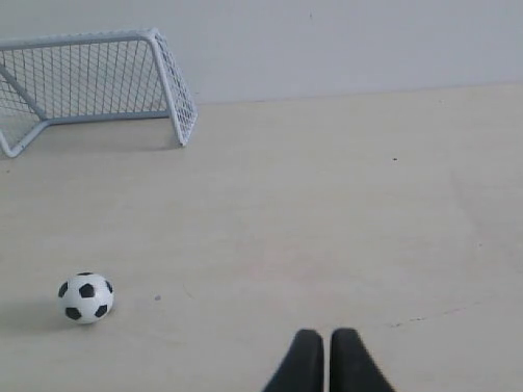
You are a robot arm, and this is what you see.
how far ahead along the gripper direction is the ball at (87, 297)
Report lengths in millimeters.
Approx. 209 millimeters

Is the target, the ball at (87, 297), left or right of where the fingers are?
Left

